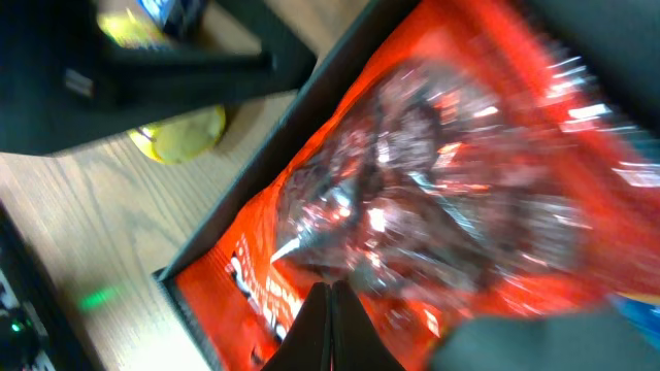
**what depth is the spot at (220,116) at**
The spot at (220,116) sits about 21.8cm away.

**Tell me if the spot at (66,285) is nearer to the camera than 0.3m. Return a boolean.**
False

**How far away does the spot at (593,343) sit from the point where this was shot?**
That's 14.2cm.

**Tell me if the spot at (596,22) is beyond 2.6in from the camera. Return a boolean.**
True

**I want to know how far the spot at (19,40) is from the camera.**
6.6cm or so.

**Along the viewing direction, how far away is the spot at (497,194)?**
The depth is 10.9cm.

